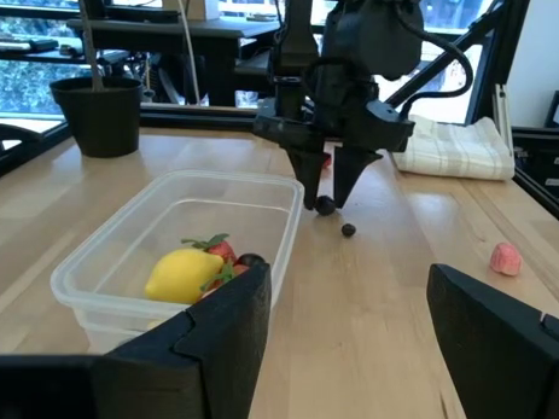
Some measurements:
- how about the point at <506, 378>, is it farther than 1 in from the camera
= yes
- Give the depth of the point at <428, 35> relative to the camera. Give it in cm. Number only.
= 32.2
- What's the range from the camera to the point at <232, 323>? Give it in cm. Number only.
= 7.4
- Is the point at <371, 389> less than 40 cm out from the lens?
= yes
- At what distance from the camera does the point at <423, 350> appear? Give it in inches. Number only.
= 10.8
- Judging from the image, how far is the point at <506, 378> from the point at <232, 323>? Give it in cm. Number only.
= 5.1
